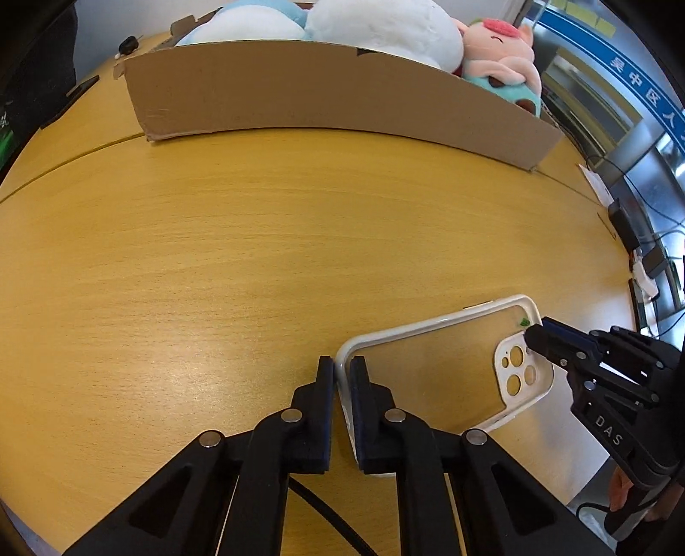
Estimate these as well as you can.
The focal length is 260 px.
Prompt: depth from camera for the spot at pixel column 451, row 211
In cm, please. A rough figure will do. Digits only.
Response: 18

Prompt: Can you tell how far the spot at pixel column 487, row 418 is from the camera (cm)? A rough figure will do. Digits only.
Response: 12

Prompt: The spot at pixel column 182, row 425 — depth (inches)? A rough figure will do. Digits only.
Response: 4

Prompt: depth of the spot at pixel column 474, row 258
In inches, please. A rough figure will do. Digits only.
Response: 7

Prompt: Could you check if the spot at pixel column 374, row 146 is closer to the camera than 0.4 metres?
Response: yes

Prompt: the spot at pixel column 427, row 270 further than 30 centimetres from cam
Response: no

